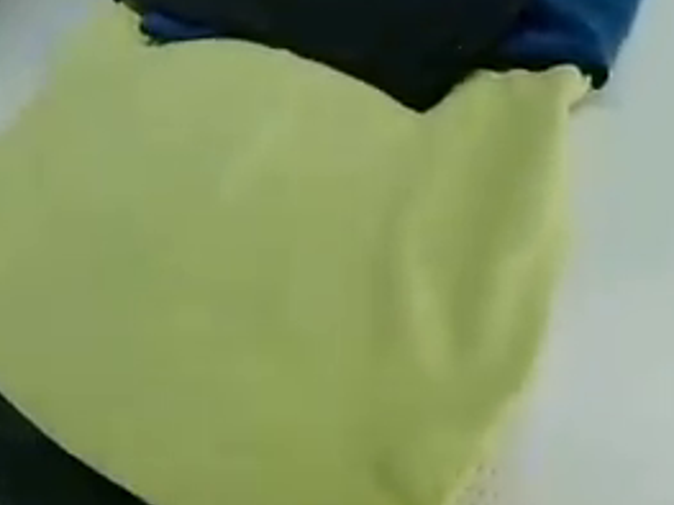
est. distance point (270, 388) to point (380, 365) (mm): 40
point (475, 175) vs point (593, 265) farther: point (475, 175)
depth at point (270, 388) (mm): 186
estimated depth of point (380, 365) (mm): 179
distance camera to point (60, 329) (mm): 227
point (62, 29) or point (611, 111) farther away: point (62, 29)
